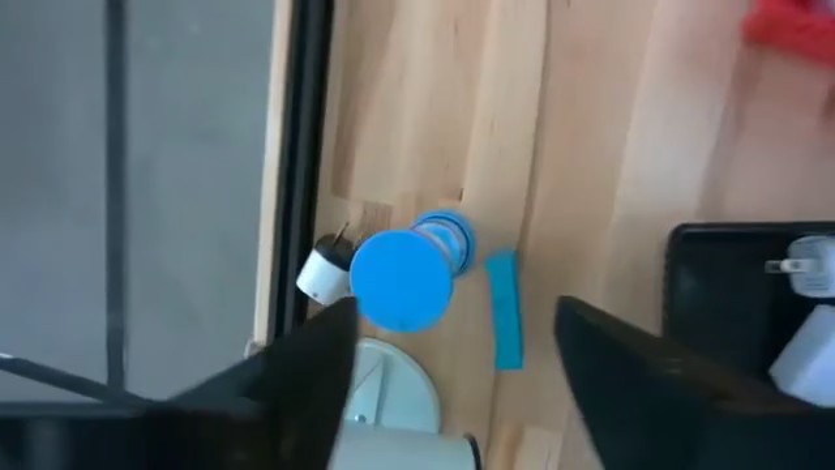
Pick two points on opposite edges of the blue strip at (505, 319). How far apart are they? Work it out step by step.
Physical span ~ 6.6 cm
Opposite edges: (500, 251), (509, 369)
Span in the image = sqrt((509 - 500)**2 + (369 - 251)**2) = 118 px
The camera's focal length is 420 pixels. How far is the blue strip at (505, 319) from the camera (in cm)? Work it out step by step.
Depth = focal length * physical span / span in the image = 420 * 6.6 / 118 = 23.5 cm
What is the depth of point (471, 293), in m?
0.27
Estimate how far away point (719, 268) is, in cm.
23.2
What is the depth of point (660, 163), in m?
0.23
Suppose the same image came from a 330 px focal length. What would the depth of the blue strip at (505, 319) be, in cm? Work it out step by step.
Depth = focal length * physical span / span in the image = 330 * 6.6 / 118 = 18.5 cm
